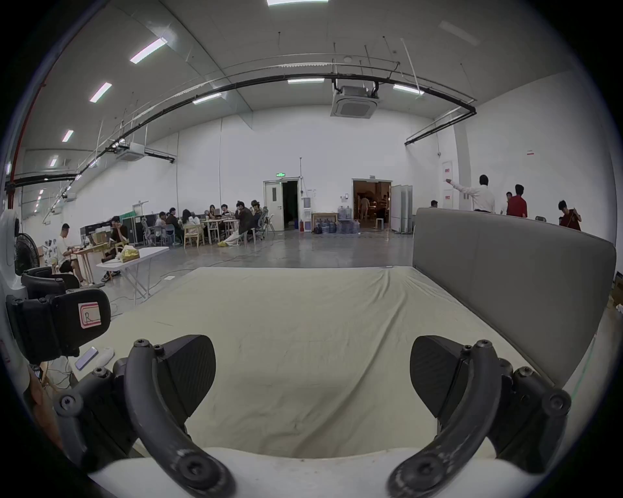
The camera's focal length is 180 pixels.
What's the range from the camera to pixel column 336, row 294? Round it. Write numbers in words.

one hundred four centimetres

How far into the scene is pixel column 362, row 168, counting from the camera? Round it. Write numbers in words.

six hundred seventeen centimetres

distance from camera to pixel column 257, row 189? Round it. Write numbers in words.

six hundred forty-three centimetres

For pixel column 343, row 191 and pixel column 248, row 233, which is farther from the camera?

pixel column 343, row 191

